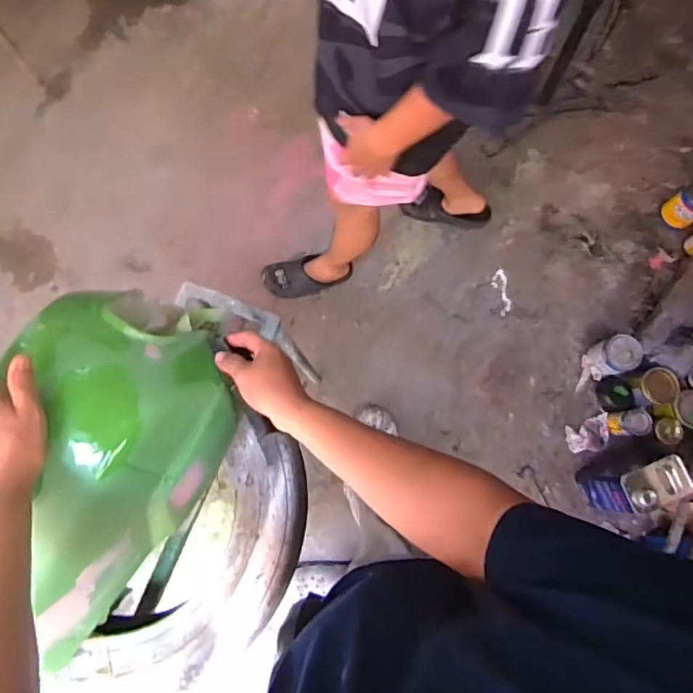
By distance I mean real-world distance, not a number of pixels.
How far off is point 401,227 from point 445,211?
0.149 m

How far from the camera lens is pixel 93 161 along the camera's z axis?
169.2 centimetres

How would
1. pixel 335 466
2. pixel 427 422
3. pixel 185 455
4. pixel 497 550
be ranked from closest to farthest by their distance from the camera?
pixel 497 550, pixel 335 466, pixel 185 455, pixel 427 422

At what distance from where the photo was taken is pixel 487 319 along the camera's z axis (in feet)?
5.298

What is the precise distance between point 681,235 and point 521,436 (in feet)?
2.829

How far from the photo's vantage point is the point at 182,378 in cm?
59.5

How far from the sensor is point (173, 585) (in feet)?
4.502

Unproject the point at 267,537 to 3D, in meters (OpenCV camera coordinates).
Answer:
(-0.108, 0.262, 0.714)

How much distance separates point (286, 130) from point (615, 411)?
1.307 m

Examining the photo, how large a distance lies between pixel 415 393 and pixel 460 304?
0.317 m

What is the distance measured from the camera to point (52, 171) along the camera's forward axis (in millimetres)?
1699

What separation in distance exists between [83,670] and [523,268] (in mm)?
1464

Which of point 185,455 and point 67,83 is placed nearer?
point 185,455

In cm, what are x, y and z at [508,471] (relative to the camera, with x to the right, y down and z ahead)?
(47.1, 36.2, 151.4)

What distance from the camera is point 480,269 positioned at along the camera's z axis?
1675 mm

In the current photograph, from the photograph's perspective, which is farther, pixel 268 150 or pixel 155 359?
pixel 268 150

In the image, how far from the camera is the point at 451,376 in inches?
62.00

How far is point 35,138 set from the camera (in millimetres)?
1741

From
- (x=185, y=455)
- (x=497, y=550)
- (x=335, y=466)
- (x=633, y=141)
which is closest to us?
(x=497, y=550)

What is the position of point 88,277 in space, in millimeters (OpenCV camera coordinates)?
(-821, -221, 1663)

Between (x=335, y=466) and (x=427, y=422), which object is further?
(x=427, y=422)

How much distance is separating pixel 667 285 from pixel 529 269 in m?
0.393

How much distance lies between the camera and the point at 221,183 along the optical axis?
169.5cm
